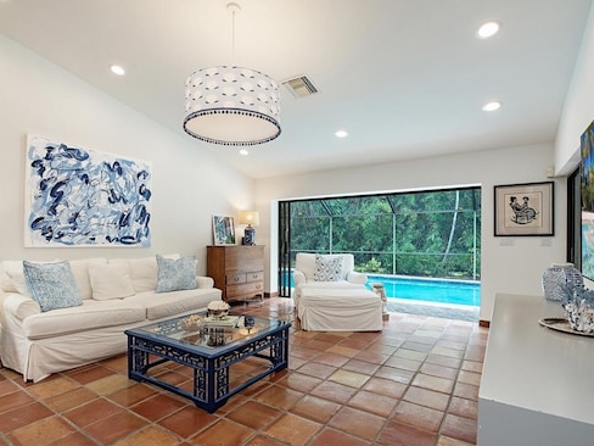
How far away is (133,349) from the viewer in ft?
8.75

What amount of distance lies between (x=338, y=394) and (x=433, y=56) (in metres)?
2.92

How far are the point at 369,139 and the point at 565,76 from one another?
2089 millimetres

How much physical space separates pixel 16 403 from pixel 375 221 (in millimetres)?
7266

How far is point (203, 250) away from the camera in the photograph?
5627mm

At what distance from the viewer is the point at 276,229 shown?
269 inches

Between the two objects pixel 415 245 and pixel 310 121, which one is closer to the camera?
pixel 310 121

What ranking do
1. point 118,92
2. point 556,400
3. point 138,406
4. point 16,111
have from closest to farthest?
point 556,400
point 138,406
point 16,111
point 118,92

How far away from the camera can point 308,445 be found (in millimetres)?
1898

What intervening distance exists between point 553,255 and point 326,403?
364cm

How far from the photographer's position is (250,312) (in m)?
5.17

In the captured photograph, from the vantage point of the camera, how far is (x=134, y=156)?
4552 millimetres

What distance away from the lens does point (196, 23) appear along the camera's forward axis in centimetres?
291

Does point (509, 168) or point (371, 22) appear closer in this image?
point (371, 22)

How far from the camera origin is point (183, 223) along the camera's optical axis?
5.27m

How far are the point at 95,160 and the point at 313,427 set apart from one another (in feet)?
12.8

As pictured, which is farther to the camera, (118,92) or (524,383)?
(118,92)

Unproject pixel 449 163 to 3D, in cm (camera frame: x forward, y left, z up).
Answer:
(504, -219, 84)

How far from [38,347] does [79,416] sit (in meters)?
0.91

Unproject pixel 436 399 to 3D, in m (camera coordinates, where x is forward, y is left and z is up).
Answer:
(2.54, -1.03, -1.32)

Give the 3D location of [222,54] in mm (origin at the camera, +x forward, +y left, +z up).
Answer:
(3264, 734, 1625)

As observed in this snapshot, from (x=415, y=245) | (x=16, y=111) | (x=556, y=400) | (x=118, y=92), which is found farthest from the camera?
(x=415, y=245)

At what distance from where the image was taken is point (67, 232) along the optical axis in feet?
12.4
